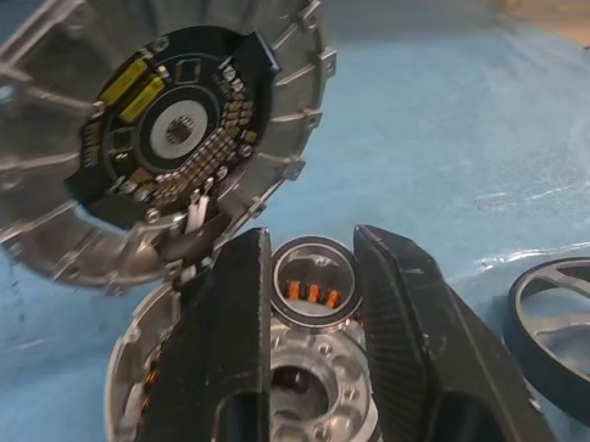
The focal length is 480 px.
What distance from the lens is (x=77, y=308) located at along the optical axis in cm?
16.3

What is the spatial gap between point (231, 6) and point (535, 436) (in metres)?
0.09

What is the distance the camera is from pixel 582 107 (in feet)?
1.25

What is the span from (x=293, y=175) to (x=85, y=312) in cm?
8.6

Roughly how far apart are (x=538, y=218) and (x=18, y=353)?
9.45 inches

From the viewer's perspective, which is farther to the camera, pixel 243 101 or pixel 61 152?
pixel 243 101

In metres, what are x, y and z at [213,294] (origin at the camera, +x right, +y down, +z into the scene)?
(-0.013, 0.012, 0.075)

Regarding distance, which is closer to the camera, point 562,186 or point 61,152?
point 61,152

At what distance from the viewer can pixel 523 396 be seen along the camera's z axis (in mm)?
65

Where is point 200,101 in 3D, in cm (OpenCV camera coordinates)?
(-2.3, -2.9, 11.4)

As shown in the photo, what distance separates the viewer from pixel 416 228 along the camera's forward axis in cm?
22.9

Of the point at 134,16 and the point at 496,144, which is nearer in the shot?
the point at 134,16

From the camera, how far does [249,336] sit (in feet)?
0.22

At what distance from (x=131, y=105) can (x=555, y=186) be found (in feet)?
0.85

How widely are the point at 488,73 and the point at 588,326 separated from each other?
30.4cm

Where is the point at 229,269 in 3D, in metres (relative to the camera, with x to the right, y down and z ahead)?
(-0.011, 0.008, 0.081)

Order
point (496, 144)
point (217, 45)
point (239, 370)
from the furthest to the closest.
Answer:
point (496, 144) → point (217, 45) → point (239, 370)

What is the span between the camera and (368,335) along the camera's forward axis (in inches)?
3.62

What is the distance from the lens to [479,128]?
0.33m

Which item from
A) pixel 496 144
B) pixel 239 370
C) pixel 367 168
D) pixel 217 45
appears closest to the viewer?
pixel 239 370

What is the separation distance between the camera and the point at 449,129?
0.32m

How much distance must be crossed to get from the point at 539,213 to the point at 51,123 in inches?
9.57

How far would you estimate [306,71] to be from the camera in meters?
0.13
